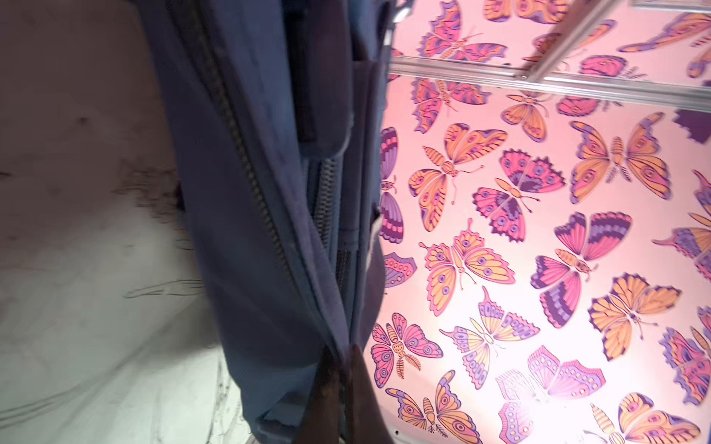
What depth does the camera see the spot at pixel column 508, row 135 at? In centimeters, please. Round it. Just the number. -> 72
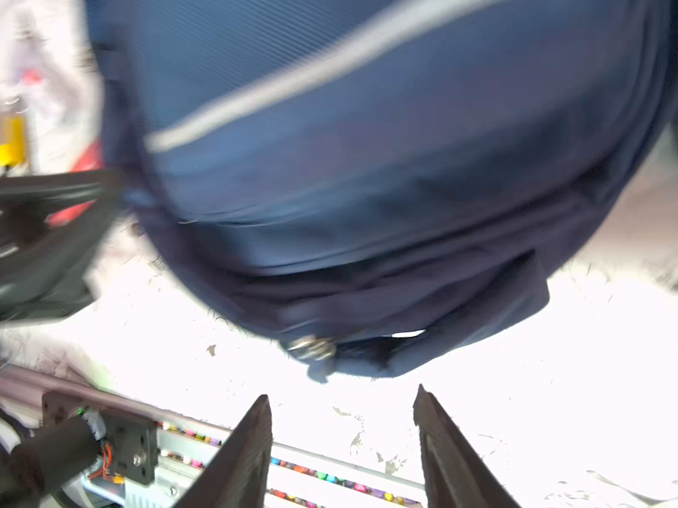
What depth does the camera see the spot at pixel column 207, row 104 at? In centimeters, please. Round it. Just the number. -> 14
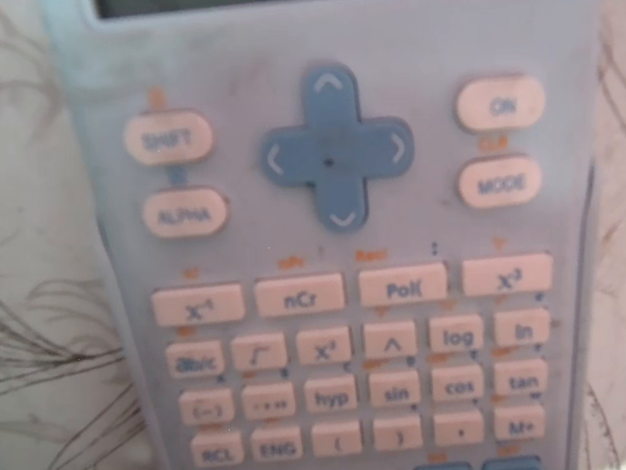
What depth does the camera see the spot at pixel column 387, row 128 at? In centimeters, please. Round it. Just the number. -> 6
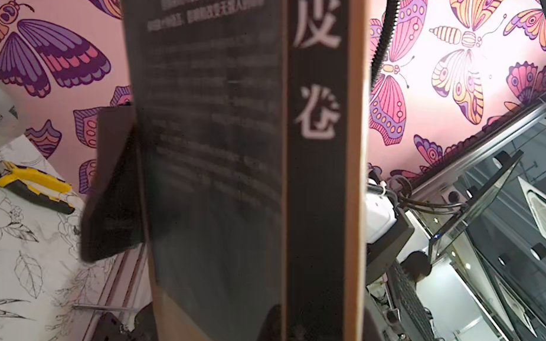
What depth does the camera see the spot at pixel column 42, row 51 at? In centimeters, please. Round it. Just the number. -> 69
